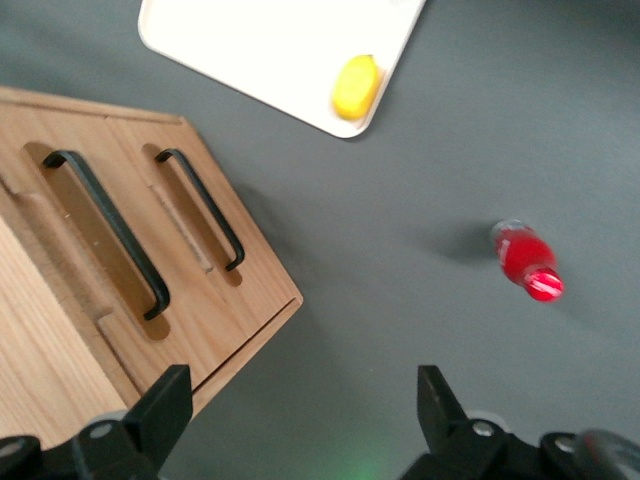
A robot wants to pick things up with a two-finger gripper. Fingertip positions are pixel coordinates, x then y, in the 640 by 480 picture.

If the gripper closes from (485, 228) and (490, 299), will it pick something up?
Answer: No

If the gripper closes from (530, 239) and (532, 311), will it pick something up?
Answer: Yes

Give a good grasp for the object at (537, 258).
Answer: [[507, 287], [561, 257]]

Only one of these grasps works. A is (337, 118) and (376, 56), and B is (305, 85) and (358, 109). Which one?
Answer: A

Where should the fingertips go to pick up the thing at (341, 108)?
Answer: [[333, 79], [383, 99]]

